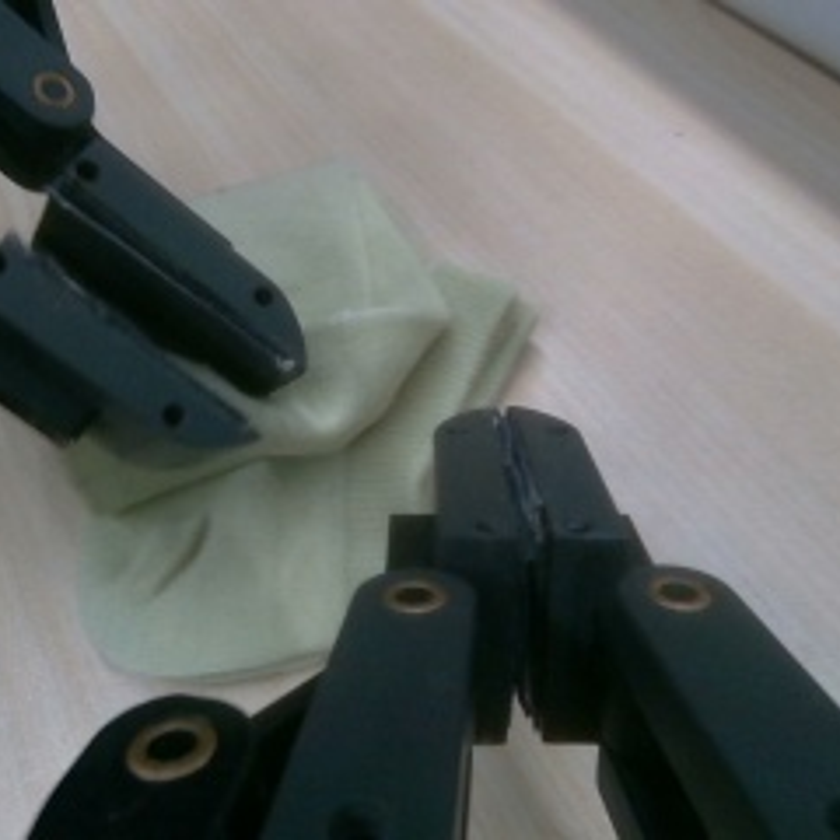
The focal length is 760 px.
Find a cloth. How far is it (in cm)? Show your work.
Position in the image: (267, 561)
Edge pixels: (107, 659), (396, 225)
Apparent size = sqrt((396 - 107)^2 + (659 - 225)^2) = 521 px
Physical size ≈ 10.5 cm
Depth = focal length * physical size / apparent size = 760 * 10.5 / 521 = 15.3 cm
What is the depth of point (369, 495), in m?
0.147
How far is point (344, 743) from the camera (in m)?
0.046
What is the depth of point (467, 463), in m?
0.081
